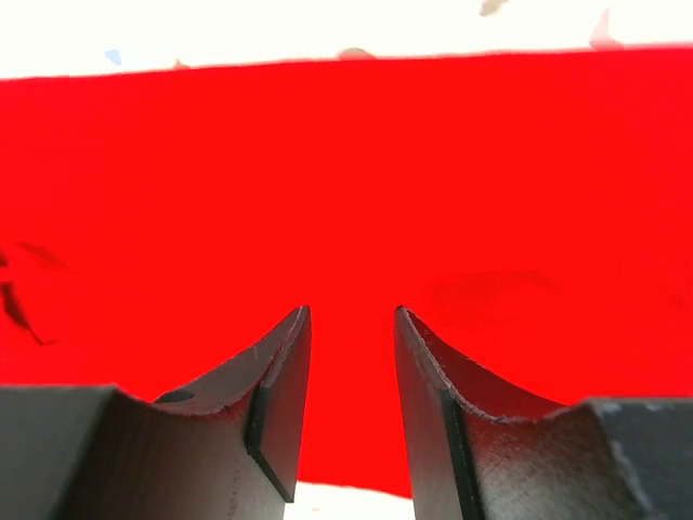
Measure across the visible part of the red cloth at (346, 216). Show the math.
True size ≈ 22.4 cm
Edges: (341, 62), (355, 484)
Size in the image = √((355 - 341)² + (484 - 62)²) = 422 px
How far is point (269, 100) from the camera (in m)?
0.20
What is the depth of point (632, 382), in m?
0.19
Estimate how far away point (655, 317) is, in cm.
18.1
